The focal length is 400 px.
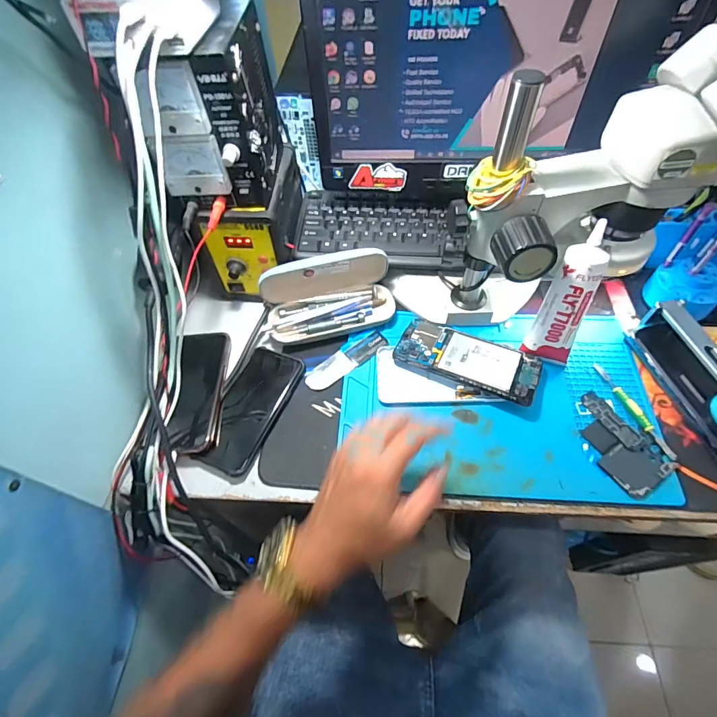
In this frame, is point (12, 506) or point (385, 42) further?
point (385, 42)

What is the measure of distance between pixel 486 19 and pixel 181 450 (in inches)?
20.38

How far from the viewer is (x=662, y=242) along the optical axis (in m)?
0.499

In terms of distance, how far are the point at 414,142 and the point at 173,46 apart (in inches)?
10.30

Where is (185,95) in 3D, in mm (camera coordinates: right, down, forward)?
(-151, -230, 350)

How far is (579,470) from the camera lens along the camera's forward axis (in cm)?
40.8

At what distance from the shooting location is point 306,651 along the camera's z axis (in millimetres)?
481

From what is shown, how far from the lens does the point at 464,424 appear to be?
17.20 inches

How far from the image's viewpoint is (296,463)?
0.428 m

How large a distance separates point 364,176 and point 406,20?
0.519 ft

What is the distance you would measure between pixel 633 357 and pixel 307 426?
0.390 m

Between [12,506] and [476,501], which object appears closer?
[12,506]

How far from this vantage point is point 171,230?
0.436m

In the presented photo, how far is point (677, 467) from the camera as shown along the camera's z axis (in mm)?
402

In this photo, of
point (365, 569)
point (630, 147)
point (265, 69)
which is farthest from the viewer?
point (365, 569)

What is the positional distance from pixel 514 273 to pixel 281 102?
530 mm

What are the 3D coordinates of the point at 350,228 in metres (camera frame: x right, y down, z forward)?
(-0.011, -0.174, 0.538)

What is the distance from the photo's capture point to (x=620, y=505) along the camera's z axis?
39.0 centimetres

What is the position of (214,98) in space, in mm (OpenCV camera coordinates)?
(-127, -230, 354)

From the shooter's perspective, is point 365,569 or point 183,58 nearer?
point 183,58

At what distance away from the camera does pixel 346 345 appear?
49.8cm

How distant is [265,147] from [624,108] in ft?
1.137

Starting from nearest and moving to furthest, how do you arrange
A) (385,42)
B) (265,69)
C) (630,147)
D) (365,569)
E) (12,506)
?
1. (12,506)
2. (630,147)
3. (385,42)
4. (265,69)
5. (365,569)
